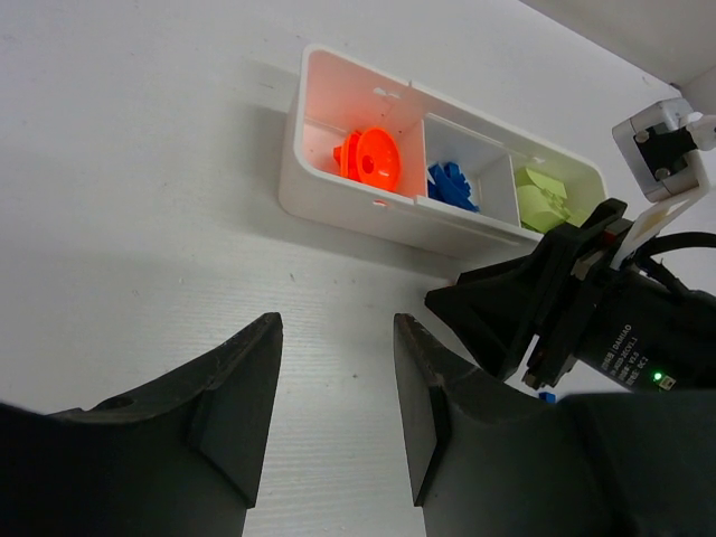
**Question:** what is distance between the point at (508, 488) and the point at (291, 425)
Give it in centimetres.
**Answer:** 20.9 cm

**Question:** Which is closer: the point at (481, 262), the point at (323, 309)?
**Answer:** The point at (323, 309)

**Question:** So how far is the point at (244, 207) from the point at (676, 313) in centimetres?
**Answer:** 24.0 cm

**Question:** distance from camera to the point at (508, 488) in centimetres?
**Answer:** 5.2 cm

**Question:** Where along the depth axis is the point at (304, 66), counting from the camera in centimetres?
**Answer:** 25.8 cm

